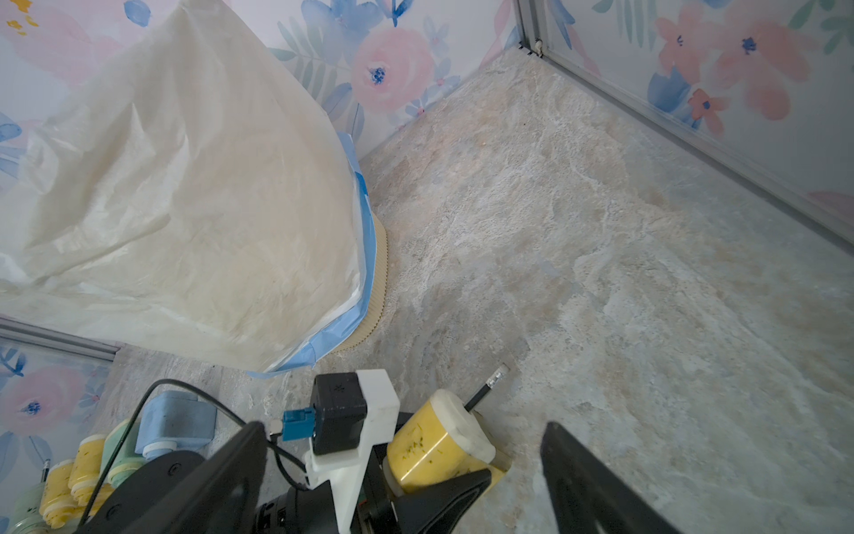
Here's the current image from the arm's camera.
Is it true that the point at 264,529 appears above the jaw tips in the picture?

no

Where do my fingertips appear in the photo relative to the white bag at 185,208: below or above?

below

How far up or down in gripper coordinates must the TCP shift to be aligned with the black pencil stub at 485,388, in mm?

122 down

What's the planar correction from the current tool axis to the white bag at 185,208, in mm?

138 left, then 36 up

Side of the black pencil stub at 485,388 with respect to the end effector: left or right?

right

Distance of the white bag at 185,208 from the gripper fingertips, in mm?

183

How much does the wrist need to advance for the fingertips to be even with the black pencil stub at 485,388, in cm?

13.2

